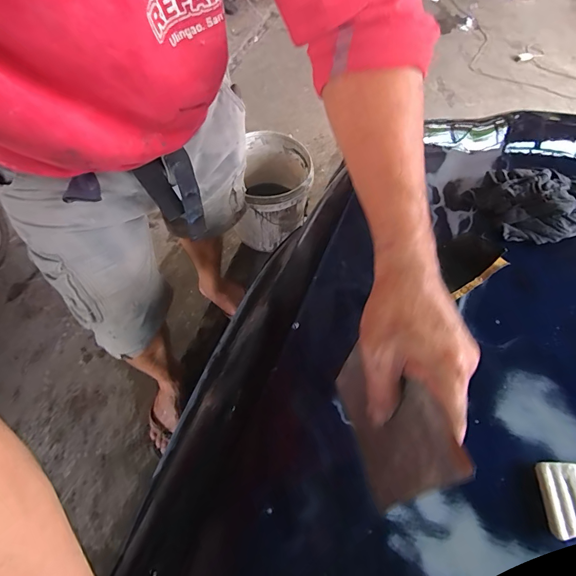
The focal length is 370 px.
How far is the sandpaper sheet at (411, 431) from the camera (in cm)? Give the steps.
Edge pixels: (356, 344), (415, 497)
Real size ≈ 13.0 cm
Apparent size = √((415 − 356)² + (497 − 344)²) = 164 px
Depth = focal length × real size / apparent size = 370 × 13.0 / 164 = 29.3 cm
